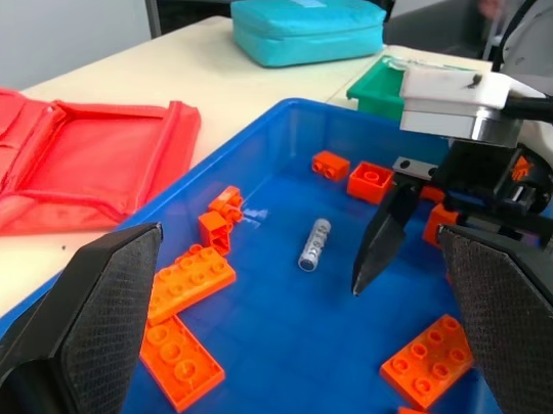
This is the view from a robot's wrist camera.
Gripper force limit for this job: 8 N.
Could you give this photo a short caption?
A robot gripper reaches into a blue bin holding scattered orange building bricks and a small silver cylinder.
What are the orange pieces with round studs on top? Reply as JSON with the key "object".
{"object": "toy building bricks"}
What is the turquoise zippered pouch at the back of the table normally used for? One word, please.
Storage
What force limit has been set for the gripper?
The gripper force limit is set to 8 N.
What distance separates the spot at (x=390, y=59) from the camera? Measure in m.
0.452
Which is nearest the camera out of the small grey cylindrical battery at pixel (x=314, y=244) and the spot at (x=438, y=345)?
spot at (x=438, y=345)
Guess how far the spot at (x=204, y=245) is from the lens. Measure in m.
0.299
